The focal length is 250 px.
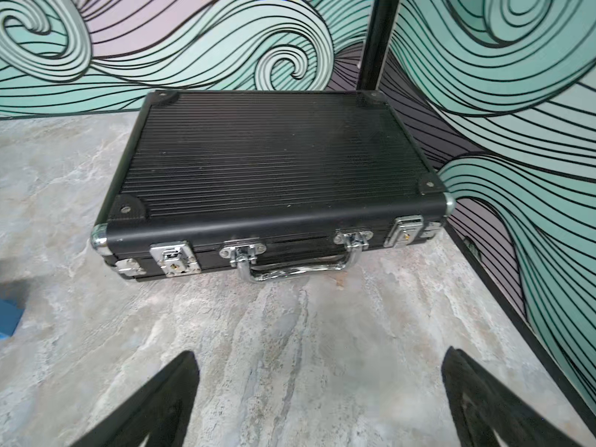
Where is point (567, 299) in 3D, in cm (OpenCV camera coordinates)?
(26.0, 6.8, 22.7)

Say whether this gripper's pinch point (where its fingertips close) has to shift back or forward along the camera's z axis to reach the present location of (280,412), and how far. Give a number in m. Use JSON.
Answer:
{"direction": "forward", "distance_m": 0.087}

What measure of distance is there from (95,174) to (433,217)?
376 millimetres

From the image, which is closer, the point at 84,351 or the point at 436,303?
the point at 84,351

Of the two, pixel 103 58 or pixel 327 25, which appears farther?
pixel 327 25

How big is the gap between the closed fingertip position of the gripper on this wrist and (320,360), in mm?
122

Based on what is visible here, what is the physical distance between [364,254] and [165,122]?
0.246 meters

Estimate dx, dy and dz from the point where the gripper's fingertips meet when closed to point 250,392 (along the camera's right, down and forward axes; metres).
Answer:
(-0.041, 0.066, 0.093)

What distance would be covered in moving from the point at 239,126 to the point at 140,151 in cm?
9.6

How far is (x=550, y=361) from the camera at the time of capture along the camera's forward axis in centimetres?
21.3

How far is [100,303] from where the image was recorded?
0.727 ft

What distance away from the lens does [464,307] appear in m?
0.237

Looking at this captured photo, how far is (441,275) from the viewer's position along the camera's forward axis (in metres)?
0.257

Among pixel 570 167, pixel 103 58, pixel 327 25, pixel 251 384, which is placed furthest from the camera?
pixel 327 25

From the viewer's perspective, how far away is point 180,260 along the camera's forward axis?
0.658 ft

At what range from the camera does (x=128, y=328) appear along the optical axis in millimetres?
211

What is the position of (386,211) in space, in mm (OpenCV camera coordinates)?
(80, -11, 222)

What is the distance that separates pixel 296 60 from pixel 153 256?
0.401 metres

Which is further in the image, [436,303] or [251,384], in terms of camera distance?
[436,303]

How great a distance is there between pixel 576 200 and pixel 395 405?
23.6 cm

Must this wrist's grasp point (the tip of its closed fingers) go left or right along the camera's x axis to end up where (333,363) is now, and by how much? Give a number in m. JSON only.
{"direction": "right", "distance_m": 0.023}

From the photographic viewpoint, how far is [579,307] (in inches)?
8.59

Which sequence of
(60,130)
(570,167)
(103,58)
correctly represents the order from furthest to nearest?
(103,58) > (60,130) > (570,167)

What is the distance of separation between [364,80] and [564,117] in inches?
13.65

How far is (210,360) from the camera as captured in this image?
20.0cm

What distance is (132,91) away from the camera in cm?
40.7

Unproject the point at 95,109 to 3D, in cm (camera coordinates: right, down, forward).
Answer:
(-31.4, -16.5, 40.8)
